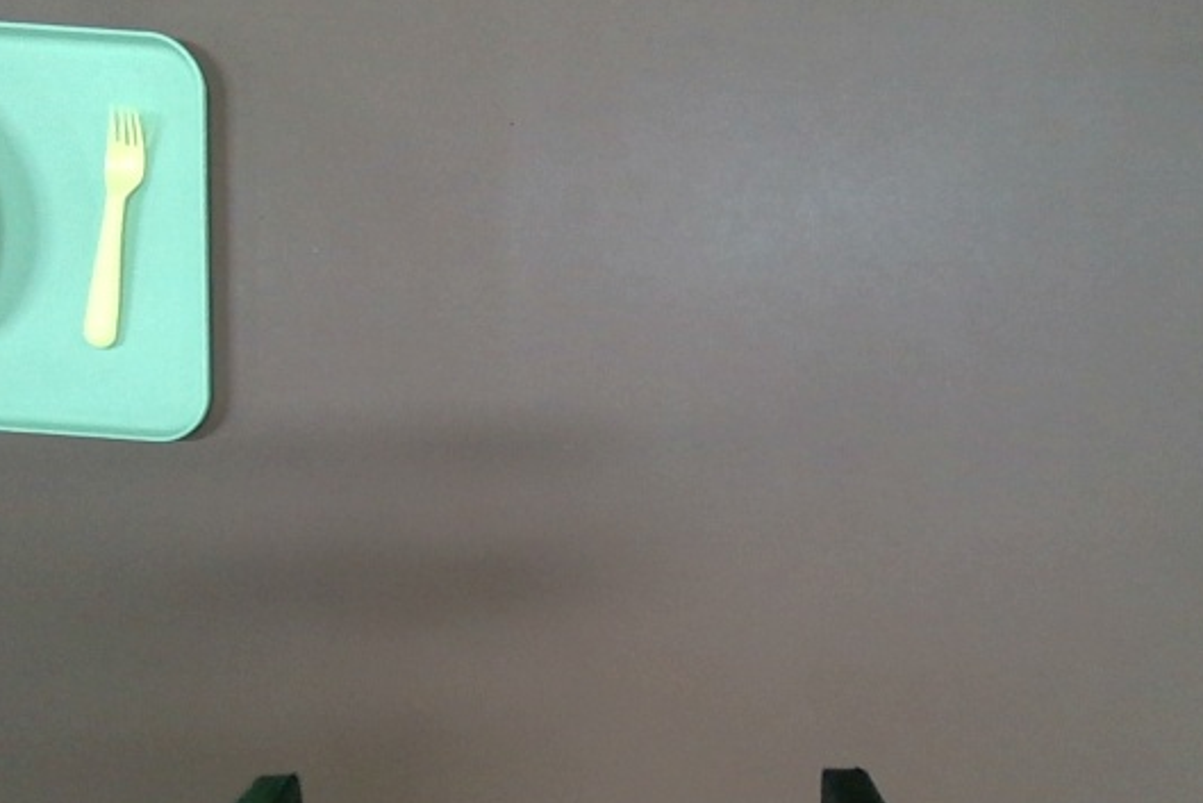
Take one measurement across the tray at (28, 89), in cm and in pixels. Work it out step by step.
True span ~ 26.7 cm
Edge pixels: (50, 28), (50, 433)
Span in pixels = 433 - 28 = 405 px
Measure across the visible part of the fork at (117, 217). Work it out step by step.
True span ~ 15.8 cm
Edge pixels: (101, 347), (131, 110)
Span in pixels = sqrt((131 - 101)**2 + (347 - 110)**2) = 239 px
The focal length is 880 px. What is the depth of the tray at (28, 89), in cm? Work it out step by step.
Distance from the camera = focal length * true span / span in pixels = 880 * 26.7 / 405 = 58.0 cm
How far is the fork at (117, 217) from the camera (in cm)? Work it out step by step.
Distance from the camera = focal length * true span / span in pixels = 880 * 15.8 / 239 = 58.2 cm
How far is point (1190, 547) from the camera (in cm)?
61.1
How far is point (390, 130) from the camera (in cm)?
57.5
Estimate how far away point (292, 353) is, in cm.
60.2
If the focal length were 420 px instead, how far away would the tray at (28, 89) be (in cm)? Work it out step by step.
Distance from the camera = focal length * true span / span in pixels = 420 * 26.7 / 405 = 27.7 cm
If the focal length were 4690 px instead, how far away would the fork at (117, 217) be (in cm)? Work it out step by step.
Distance from the camera = focal length * true span / span in pixels = 4690 * 15.8 / 239 = 310.1 cm
